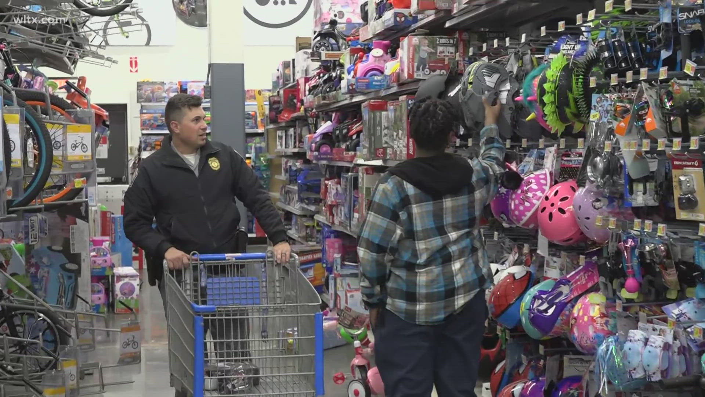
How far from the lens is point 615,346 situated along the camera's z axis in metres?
3.06

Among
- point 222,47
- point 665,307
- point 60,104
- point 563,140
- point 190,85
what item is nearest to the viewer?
point 665,307

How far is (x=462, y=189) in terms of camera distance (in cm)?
288

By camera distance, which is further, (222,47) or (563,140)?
(222,47)

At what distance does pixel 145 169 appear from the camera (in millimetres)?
3713

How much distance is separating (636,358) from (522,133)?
1.30m

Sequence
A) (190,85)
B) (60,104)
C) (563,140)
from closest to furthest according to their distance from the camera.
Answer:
(563,140)
(60,104)
(190,85)

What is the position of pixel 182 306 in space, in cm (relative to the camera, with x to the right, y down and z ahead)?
(-63, 40, 307)

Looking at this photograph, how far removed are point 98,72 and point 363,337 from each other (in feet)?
30.3

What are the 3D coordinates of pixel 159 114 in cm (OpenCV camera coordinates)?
(-282, -123, 1203)

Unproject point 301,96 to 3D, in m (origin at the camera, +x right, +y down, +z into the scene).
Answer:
(-0.54, -1.06, 8.60)

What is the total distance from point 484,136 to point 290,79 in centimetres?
668

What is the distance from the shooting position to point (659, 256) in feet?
9.78

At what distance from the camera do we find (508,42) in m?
4.05

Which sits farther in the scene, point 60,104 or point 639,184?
point 60,104

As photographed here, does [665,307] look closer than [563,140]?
Yes

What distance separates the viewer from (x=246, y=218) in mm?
8297

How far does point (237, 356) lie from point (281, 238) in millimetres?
594

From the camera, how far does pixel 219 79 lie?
291 inches

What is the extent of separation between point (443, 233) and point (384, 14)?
9.23 feet

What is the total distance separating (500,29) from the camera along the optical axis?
15.6 ft

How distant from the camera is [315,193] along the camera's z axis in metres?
8.49

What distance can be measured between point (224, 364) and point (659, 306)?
1679 mm
